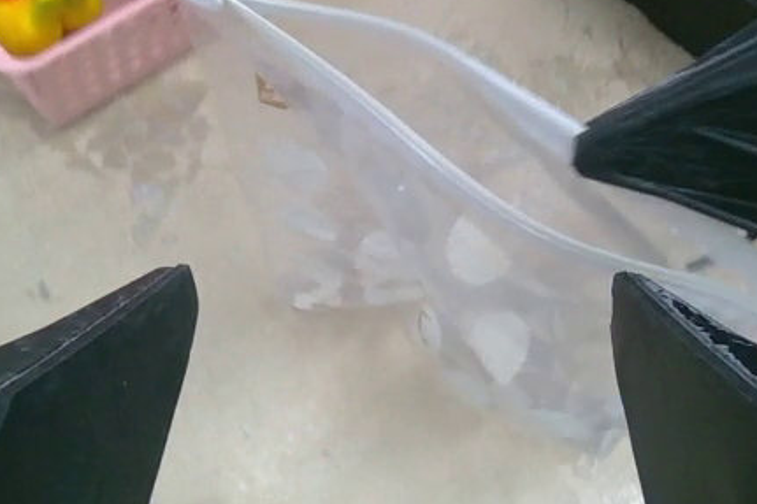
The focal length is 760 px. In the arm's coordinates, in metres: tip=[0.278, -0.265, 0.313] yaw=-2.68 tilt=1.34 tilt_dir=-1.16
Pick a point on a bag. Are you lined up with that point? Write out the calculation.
Bag: pixel (462, 199)
Spot straight below the gripper: (298, 463)
Error right in the picture ≈ 0.033 m
Error up in the picture ≈ 0.056 m
Picture right, in the arm's axes = (cos(yaw), sin(yaw)) = (cos(-2.68), sin(-2.68)) = (-0.895, -0.445)
Picture up, in the arm's axes = (-sin(yaw), cos(yaw)) = (0.445, -0.895)
Move = error right · picture right + error up · picture up = 0.033 · (-0.895, -0.445) + 0.056 · (0.445, -0.895) = (-0.005, -0.065) m
Goal = tip + move = (0.278, -0.265) + (-0.005, -0.065) = (0.273, -0.330) m
Distance to move = √((-0.005)² + (-0.065)²) = 0.065 m
Lined up (within 0.02 m)? 0.065 ≥ 0.02, so no
